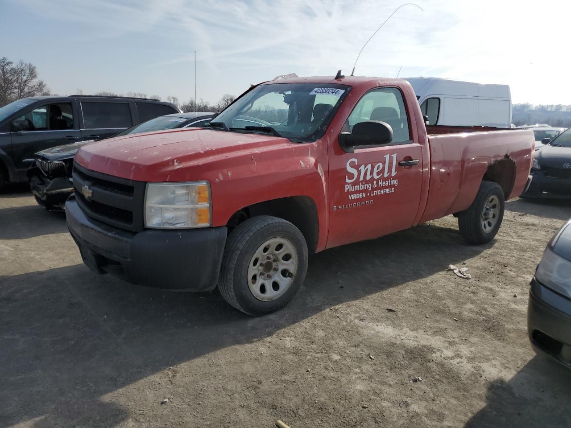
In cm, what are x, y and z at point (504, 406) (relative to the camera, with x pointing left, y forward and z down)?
(-127, 255, 112)

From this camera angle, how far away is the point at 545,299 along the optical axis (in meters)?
2.58

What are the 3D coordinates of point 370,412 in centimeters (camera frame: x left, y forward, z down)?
(-47, 246, 111)

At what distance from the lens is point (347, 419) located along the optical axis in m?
2.40

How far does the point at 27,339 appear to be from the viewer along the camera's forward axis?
3.07 meters

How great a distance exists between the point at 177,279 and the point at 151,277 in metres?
0.17

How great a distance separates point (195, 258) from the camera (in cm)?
292

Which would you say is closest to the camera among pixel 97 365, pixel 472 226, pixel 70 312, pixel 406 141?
pixel 97 365

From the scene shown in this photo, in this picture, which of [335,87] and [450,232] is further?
[450,232]

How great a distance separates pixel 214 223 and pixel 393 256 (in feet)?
8.85

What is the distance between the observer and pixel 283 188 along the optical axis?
10.9 ft

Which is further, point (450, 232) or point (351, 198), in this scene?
point (450, 232)

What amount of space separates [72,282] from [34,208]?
3.54 m

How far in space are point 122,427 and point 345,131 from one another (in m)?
2.73

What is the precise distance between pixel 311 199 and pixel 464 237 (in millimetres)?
2895

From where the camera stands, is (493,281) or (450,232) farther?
(450,232)

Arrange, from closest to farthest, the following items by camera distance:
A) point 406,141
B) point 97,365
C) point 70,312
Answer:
point 97,365 < point 70,312 < point 406,141

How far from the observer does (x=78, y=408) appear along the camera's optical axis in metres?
2.41

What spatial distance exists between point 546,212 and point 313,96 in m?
6.08

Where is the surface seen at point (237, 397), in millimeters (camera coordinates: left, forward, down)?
(277, 2543, 1061)

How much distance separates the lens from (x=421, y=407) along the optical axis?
252cm

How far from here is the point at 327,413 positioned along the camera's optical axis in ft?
8.01

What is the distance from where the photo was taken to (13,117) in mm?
7855
